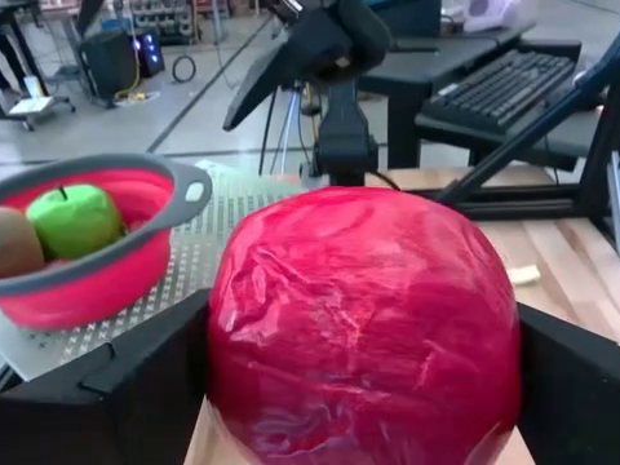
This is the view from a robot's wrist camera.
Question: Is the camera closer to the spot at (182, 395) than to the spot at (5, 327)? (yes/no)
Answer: yes

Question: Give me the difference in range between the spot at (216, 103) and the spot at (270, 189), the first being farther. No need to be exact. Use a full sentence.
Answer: Behind the spot at (270, 189), at a greater camera distance, sits the spot at (216, 103), by 329 centimetres.

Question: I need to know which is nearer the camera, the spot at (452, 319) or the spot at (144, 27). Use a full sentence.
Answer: Between the spot at (452, 319) and the spot at (144, 27), the lens is nearest to the spot at (452, 319).

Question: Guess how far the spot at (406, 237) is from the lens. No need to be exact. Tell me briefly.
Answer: The spot at (406, 237) sits 8 centimetres from the camera.

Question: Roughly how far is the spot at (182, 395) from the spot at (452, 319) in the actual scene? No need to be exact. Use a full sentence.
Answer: Taking depth into account, the spot at (182, 395) and the spot at (452, 319) are 5 centimetres apart.

